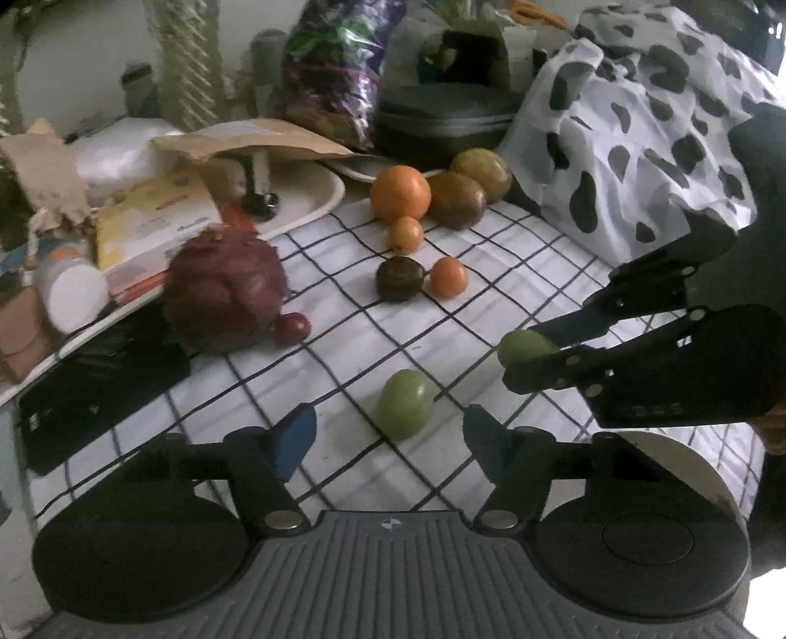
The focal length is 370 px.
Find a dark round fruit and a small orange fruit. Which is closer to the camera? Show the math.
Dark round fruit: at (399, 275), depth: about 24.7 cm
Small orange fruit: at (399, 191), depth: about 28.1 cm
Compare the depths: 24.7 < 28.1
Closer: dark round fruit
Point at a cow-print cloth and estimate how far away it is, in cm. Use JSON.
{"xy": [615, 143], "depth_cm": 31.6}
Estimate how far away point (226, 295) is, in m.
0.177
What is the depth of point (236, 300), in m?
0.180
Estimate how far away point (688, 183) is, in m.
0.318
